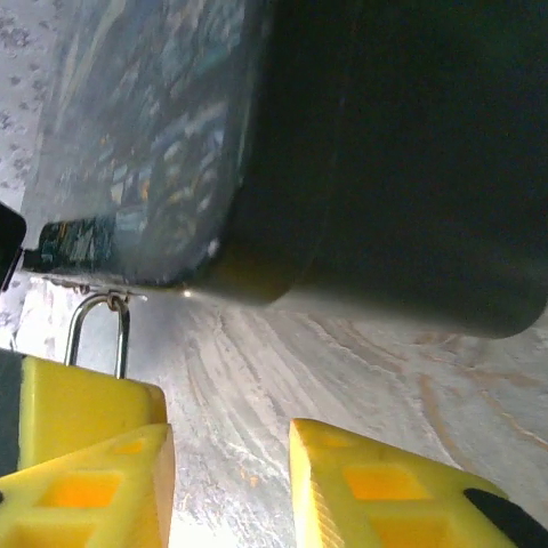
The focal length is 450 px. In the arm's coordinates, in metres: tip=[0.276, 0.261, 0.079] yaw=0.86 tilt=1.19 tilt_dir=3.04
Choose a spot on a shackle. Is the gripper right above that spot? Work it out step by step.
Shackle: pixel (97, 332)
Where the gripper would land: (413, 447)
Error right in the picture ≈ -0.270 m
Error up in the picture ≈ 0.103 m
Picture right, in the arm's axes = (cos(yaw), sin(yaw)) = (cos(0.86), sin(0.86)) = (0.652, 0.758)
Picture up, in the arm's axes = (-sin(yaw), cos(yaw)) = (-0.758, 0.652)
Move = error right × picture right + error up × picture up = -0.270 × (0.652, 0.758) + 0.103 × (-0.758, 0.652) = (-0.254, -0.138) m
Goal = tip + move = (0.276, 0.261) + (-0.254, -0.138) = (0.022, 0.123) m
Distance to move = √((-0.254)² + (-0.138)²) = 0.289 m
Lined up (within 0.02 m)? 0.289 ≥ 0.02, so no
